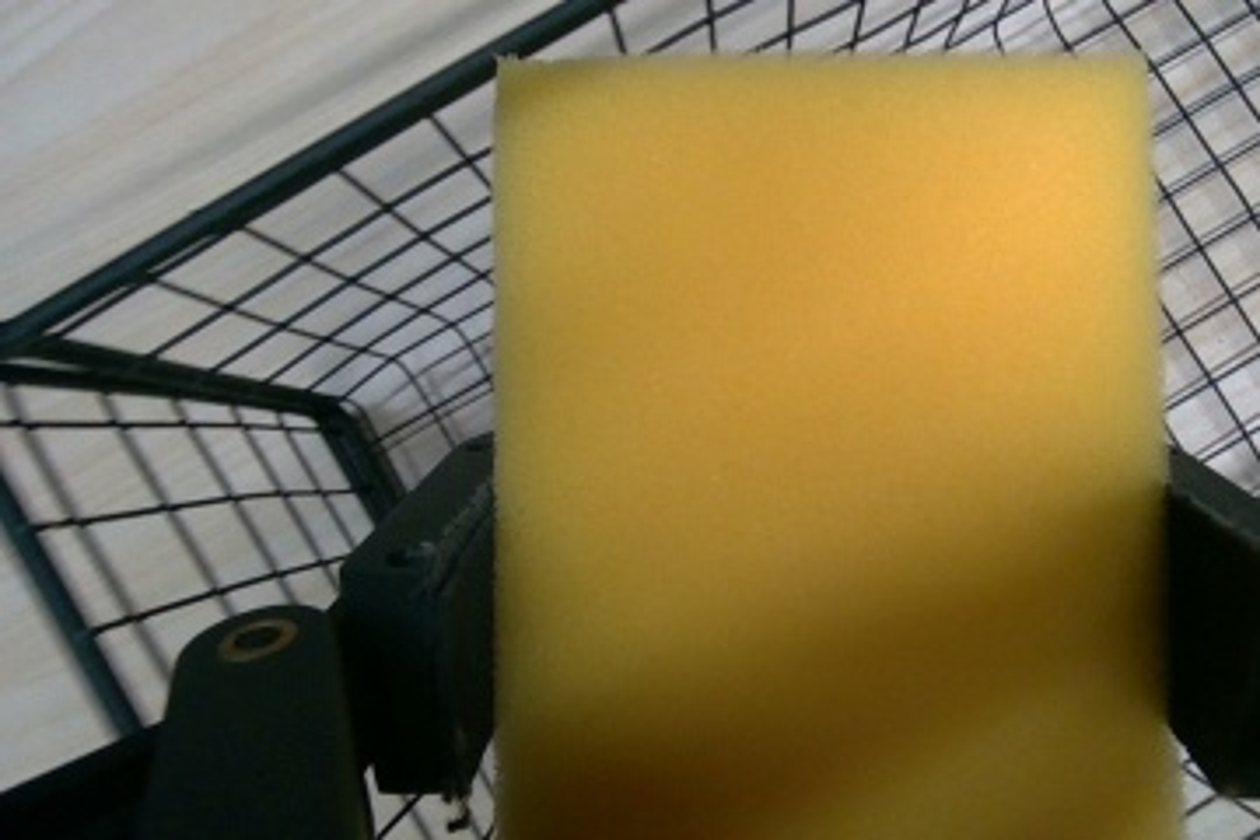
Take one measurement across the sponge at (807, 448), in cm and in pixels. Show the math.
Physical size: about 6.2 cm
Edges: (498, 448), (1163, 448)
Size in the image = 1163 - 498 = 665 px
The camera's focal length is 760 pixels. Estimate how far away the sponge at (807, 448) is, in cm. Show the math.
Depth = focal length * physical size / size in the image = 760 * 6.2 / 665 = 7.1 cm
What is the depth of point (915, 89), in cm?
6.8
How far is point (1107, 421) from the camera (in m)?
0.070
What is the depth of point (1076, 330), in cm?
6.9
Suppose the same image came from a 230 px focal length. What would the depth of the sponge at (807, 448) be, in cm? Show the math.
Depth = focal length * physical size / size in the image = 230 * 6.2 / 665 = 2.1 cm
